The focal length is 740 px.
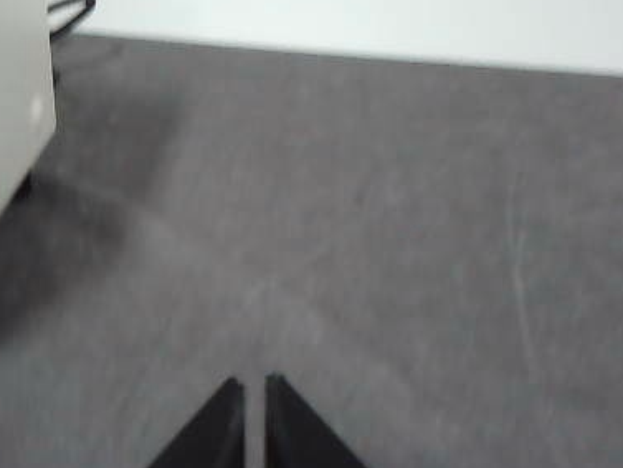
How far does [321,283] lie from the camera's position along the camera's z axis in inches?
15.12

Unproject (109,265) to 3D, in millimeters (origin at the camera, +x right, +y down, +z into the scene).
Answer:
(-103, 16, 373)

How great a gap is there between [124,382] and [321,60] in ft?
1.476

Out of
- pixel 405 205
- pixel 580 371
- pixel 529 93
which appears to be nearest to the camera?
pixel 580 371

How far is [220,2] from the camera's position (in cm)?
67.8

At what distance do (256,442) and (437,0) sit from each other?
1.654 ft

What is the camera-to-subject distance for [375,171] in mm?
501

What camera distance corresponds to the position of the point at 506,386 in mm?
335

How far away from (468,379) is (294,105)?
1.020 feet

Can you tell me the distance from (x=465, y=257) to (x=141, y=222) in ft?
0.597

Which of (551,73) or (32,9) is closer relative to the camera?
(32,9)

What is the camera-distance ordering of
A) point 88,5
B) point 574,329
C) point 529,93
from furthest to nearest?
point 529,93, point 88,5, point 574,329

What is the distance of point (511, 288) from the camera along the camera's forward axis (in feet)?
1.313

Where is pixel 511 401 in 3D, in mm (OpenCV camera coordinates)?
(84, 71, 327)

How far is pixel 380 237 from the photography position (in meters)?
0.430

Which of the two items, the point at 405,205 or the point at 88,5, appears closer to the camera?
the point at 405,205

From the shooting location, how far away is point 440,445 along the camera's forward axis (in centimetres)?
30.0

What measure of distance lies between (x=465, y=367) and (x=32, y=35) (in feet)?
0.874

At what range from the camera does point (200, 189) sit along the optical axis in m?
0.453

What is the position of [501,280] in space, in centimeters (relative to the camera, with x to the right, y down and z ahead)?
(10.1, 2.5, 40.7)

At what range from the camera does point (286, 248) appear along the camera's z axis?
408 millimetres

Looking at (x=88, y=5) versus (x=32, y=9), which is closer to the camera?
(x=32, y=9)
